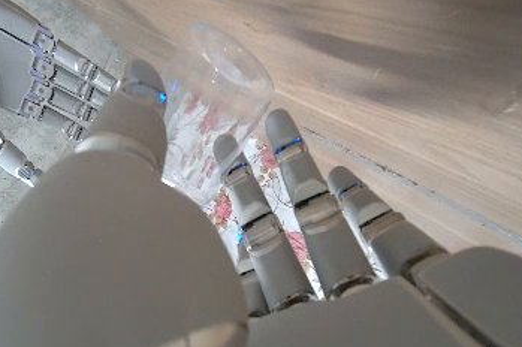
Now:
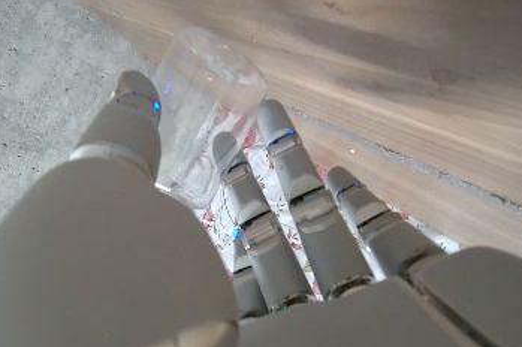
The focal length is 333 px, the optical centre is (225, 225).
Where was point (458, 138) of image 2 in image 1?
[344, 120]
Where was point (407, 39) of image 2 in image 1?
[295, 52]
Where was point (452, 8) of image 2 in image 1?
[308, 37]
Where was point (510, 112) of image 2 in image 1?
[358, 102]
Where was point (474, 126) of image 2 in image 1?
[348, 111]
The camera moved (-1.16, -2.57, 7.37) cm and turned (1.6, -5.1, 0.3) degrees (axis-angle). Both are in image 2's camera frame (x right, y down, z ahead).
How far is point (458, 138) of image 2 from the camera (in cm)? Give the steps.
Same point in image 1: (344, 120)
Lens distortion: small, but non-square pixels can throw off triangulation
Depth: about 18.5 cm
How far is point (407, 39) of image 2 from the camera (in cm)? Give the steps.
Same point in image 1: (295, 52)
Lens distortion: small, but non-square pixels can throw off triangulation
Depth: about 13.5 cm
